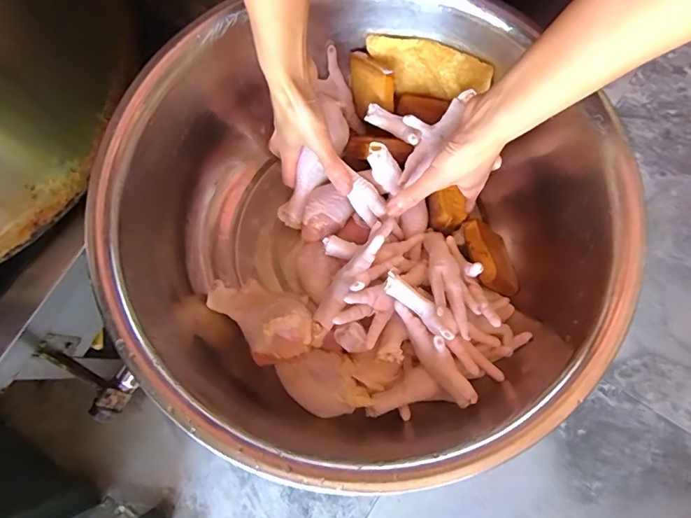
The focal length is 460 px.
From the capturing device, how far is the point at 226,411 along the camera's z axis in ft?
1.478

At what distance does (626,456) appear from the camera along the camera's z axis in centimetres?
85.7

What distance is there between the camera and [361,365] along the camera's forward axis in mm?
429

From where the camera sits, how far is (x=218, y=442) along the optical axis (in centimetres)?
32.5

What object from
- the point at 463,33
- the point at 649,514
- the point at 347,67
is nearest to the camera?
the point at 463,33

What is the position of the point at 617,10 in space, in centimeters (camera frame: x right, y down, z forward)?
(17.1, -15.6, 28.9)

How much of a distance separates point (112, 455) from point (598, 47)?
3.240 ft

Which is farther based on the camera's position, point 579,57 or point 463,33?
point 463,33

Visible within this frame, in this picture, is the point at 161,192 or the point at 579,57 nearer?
the point at 579,57

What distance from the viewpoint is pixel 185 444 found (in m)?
0.894

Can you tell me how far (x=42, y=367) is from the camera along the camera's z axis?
63.4 cm

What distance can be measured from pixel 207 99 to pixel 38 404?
80.0 centimetres

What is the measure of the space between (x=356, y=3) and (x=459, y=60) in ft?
0.377

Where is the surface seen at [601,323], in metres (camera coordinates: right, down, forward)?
(0.198, 0.050, 0.356)

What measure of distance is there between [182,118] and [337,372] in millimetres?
287

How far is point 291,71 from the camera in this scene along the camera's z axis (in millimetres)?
393

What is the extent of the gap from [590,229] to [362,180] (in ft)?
0.692

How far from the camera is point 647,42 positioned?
0.290 metres

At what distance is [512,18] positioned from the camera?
1.348 feet

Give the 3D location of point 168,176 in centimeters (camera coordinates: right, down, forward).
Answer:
(-17.8, -8.3, 46.5)

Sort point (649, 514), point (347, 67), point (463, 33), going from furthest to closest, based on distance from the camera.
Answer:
point (649, 514) → point (347, 67) → point (463, 33)

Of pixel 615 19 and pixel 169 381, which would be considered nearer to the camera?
pixel 615 19

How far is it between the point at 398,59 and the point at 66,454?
2.979 feet
